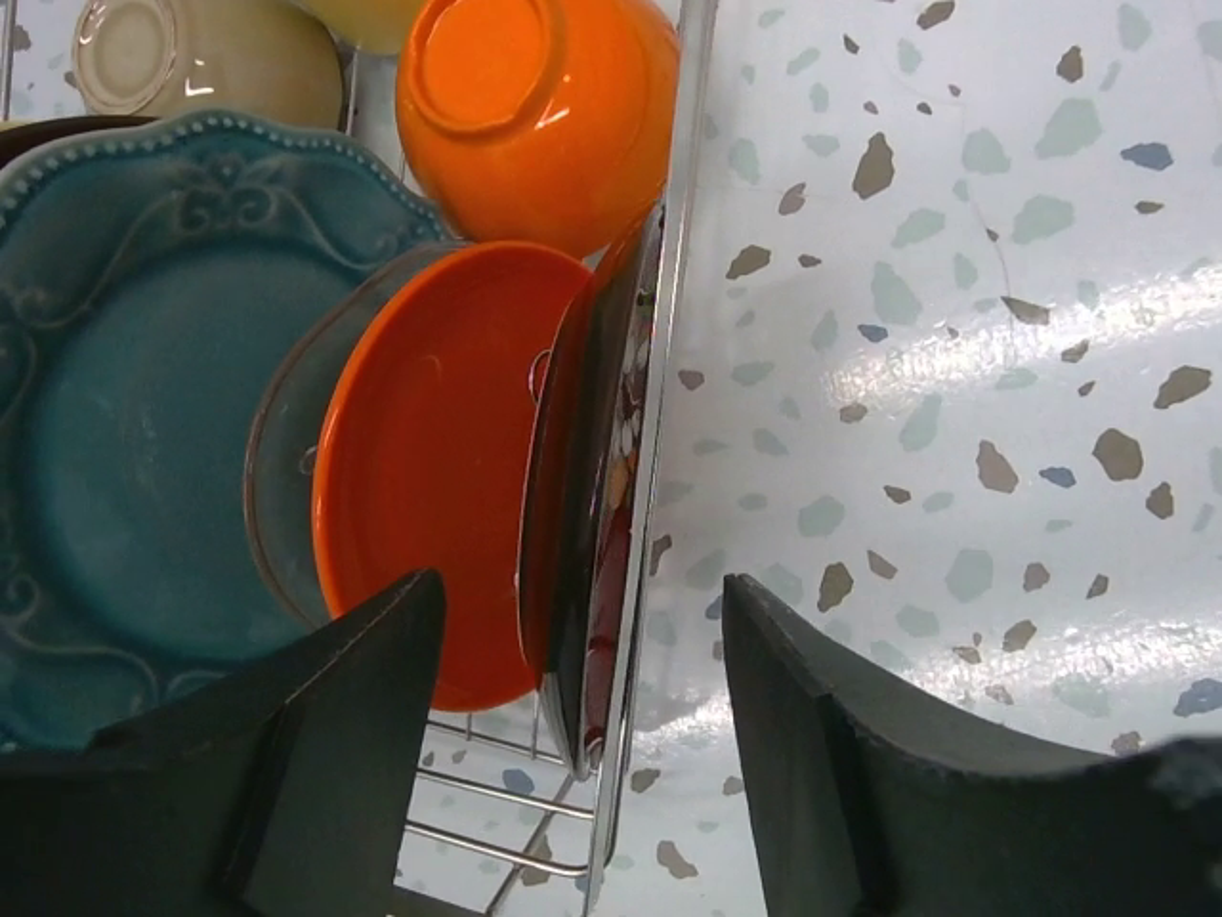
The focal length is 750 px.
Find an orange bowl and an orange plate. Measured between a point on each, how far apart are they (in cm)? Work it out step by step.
Orange bowl: at (531, 104), depth ≈ 24.0 cm
Orange plate: at (430, 415), depth ≈ 21.2 cm
Gap across the image ≈ 10.6 cm
Depth gap = 24.0 − 21.2 = 2.8 cm
Straight-line distance = √(gap across the image² + depth gap²) = √(10.6² + 2.8²) = 11.0 cm
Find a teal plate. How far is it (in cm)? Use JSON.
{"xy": [176, 249], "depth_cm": 20.5}
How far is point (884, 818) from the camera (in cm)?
6.1
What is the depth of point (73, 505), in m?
0.194
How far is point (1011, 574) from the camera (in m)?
0.274
